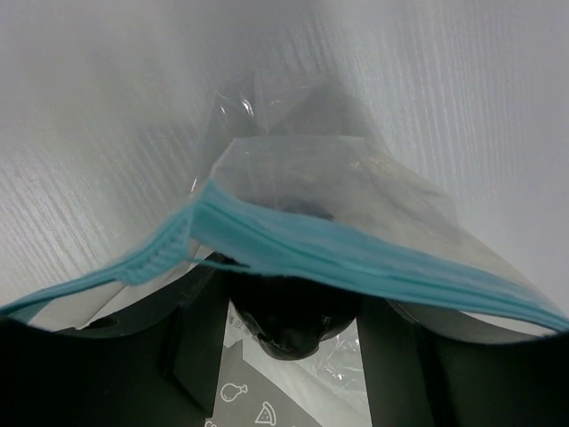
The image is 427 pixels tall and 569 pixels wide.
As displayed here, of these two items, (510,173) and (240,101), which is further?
(510,173)

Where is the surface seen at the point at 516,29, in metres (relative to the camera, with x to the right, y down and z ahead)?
(0.104, -0.085, 0.158)

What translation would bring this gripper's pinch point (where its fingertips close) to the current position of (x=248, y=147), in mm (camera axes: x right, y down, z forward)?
(-18, -48, 0)

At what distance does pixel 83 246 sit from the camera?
14.9 centimetres

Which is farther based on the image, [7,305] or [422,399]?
[7,305]

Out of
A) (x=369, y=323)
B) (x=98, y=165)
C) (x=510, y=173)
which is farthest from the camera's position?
(x=510, y=173)

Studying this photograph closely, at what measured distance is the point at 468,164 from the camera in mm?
175

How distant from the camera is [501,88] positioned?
0.544ft

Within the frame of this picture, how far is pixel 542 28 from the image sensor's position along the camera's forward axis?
0.160m

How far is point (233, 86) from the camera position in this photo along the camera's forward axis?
0.141 meters

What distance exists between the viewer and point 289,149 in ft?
0.500

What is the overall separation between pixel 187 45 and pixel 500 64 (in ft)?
0.466

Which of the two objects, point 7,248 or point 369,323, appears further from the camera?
point 7,248

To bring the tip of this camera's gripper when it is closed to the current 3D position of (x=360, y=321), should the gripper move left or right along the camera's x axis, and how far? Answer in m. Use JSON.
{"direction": "right", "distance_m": 0.026}

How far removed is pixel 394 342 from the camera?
3.38 inches

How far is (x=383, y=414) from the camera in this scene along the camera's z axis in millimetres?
97

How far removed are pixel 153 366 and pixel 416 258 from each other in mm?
144

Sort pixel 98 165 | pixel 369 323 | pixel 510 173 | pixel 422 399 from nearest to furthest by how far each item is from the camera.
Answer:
pixel 422 399 < pixel 369 323 < pixel 98 165 < pixel 510 173

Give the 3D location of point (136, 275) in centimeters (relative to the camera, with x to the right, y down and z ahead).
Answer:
(-6.9, 2.8, 15.7)

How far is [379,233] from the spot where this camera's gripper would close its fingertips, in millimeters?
52

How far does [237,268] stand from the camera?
0.412 ft

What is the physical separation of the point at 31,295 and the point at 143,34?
119 mm

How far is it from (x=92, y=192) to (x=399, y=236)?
0.472ft

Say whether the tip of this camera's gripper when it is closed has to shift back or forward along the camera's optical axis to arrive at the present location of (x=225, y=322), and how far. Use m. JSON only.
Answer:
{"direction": "back", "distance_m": 0.018}

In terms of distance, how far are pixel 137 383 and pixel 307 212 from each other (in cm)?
11.3

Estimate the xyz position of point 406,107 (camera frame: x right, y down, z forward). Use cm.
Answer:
(5.4, -4.9, 15.9)

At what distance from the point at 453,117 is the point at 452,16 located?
1.72 inches
